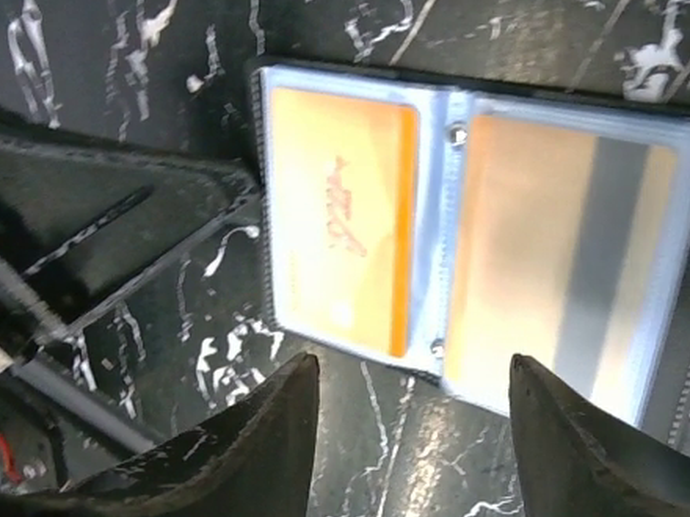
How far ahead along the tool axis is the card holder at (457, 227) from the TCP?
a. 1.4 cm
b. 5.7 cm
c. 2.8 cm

b.

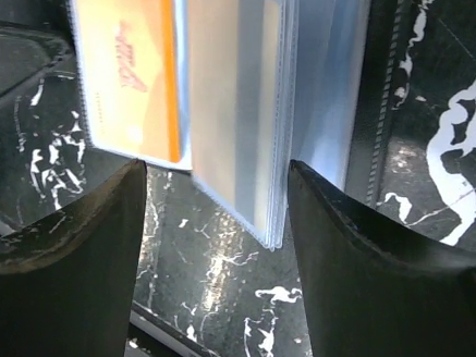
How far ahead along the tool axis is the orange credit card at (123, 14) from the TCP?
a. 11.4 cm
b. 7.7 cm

b.

